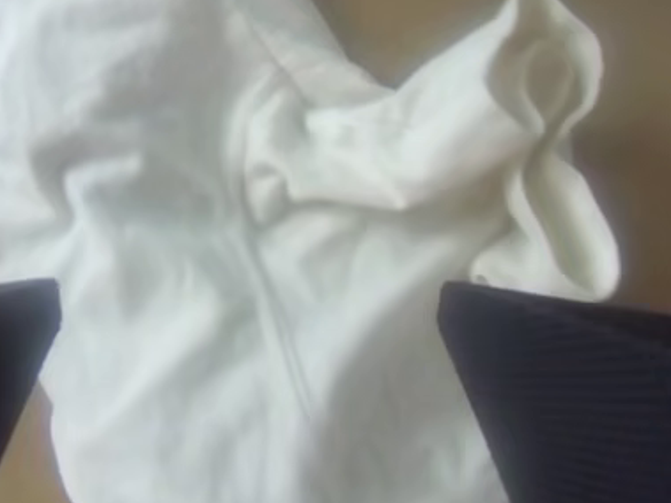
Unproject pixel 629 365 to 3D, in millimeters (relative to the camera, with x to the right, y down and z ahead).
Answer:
(33, 14, 63)

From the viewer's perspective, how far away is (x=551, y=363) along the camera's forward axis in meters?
0.079

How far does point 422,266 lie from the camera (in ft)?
0.644

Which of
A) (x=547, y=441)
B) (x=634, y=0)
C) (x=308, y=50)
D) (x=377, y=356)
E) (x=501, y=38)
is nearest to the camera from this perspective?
(x=547, y=441)

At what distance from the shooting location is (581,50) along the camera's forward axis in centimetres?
16.8

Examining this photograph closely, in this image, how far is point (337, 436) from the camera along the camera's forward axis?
0.574ft

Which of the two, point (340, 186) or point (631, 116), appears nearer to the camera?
point (340, 186)

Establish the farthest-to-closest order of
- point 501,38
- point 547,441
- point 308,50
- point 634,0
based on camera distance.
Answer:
point 634,0 → point 308,50 → point 501,38 → point 547,441

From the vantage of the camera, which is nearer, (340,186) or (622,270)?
(340,186)

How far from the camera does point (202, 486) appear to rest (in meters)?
0.164

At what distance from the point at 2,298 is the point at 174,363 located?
9.7cm

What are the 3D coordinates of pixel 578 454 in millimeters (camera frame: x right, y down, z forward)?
(32, 28, 74)

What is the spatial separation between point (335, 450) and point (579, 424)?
0.112 metres

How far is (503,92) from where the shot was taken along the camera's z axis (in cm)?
16.2

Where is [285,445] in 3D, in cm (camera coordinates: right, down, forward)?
(-1.3, 5.7, 17.1)

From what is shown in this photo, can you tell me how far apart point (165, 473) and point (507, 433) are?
11.0 cm

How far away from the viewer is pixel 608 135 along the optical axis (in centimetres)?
24.4

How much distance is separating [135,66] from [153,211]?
0.164 ft

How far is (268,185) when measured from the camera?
200 mm

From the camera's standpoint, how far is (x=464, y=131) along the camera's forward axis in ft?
0.528

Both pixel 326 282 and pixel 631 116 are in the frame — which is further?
pixel 631 116

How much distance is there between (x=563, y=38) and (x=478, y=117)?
0.041 m

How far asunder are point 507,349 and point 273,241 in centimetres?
12.0
